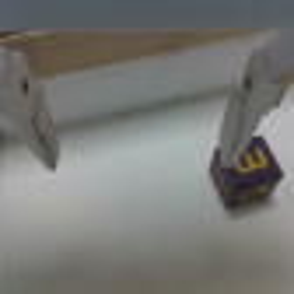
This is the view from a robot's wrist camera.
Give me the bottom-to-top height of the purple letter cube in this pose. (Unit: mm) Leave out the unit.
36
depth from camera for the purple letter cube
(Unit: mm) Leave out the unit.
247
